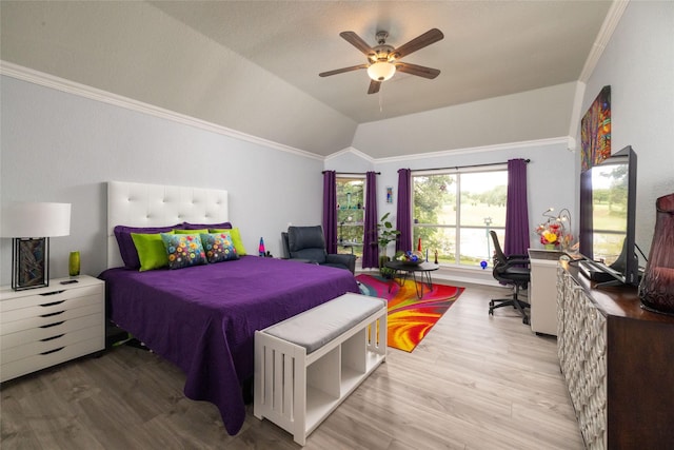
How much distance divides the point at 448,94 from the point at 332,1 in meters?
2.19

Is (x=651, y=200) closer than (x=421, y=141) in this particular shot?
Yes

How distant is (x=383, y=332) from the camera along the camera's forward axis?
2252 mm

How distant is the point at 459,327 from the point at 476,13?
2843 mm

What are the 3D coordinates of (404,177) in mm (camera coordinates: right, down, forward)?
(1278, -892, 5336)

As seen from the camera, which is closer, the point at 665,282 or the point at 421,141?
the point at 665,282

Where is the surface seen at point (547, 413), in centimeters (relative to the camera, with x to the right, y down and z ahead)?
(126, 113, 170)

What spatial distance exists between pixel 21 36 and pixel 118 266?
1961 mm

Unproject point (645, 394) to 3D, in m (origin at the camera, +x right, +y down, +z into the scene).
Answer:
(1.08, 0.59, 0.99)

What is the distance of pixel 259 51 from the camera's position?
2.81 meters

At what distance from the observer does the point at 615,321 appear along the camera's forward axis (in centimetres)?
103

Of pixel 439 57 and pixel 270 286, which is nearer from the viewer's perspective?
pixel 270 286

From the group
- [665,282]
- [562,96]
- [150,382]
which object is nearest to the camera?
[665,282]

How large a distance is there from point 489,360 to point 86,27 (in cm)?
416

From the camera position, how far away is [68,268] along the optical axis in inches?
101

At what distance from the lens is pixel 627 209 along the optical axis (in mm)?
1342

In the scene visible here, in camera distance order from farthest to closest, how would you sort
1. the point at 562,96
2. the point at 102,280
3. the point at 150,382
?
the point at 562,96 → the point at 102,280 → the point at 150,382

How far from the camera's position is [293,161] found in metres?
4.94

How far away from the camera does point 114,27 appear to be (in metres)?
2.29

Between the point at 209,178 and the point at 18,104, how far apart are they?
170cm

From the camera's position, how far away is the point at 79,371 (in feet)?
7.08

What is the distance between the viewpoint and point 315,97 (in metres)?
3.94

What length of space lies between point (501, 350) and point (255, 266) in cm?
240
